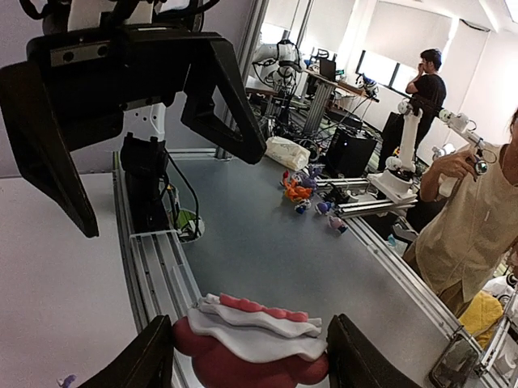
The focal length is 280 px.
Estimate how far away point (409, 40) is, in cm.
403.1
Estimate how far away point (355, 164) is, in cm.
281.4
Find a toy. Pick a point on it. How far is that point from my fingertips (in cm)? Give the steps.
Where the fingertips would meet: pixel (250, 332), depth ~ 9.3 cm
Toy: pixel (337, 222), depth ~ 65.4 cm
Forward = object depth - fingertip depth = 65.4 - 9.3 = 56.1 cm
Right of the fingertips ~ 21.1 cm
Down from the fingertips ~ 2.8 cm
Straight-line distance = sqrt(forward**2 + right**2 + down**2) = sqrt(56.1**2 + 21.1**2 + 2.8**2) = 60.0 cm
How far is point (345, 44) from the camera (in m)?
4.630
